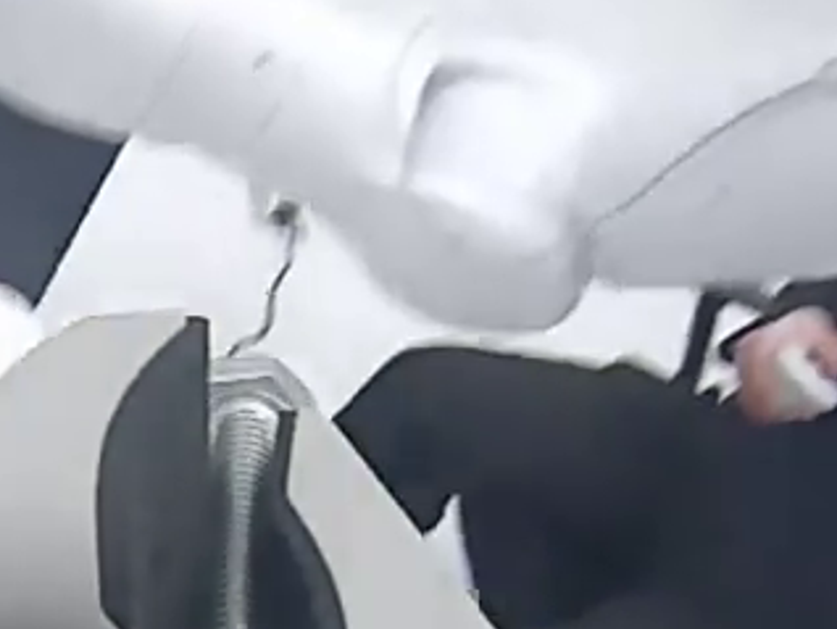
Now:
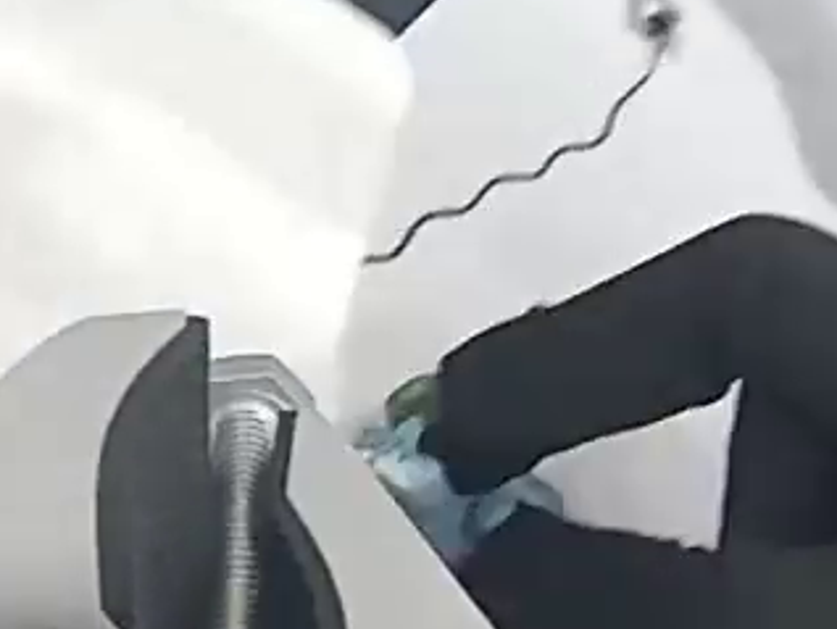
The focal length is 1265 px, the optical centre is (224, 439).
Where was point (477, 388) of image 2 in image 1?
hidden
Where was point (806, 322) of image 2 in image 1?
[488, 427]
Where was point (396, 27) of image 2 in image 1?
[29, 291]
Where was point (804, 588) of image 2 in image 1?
out of view
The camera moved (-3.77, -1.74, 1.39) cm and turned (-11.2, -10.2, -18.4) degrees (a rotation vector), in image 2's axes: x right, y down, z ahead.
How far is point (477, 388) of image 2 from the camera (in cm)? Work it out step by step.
Same point in image 1: hidden, so can't triangulate
Depth ≈ 135.7 cm
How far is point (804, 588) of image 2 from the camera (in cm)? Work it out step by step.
Same point in image 1: out of view, so can't triangulate
Depth ≈ 109.6 cm
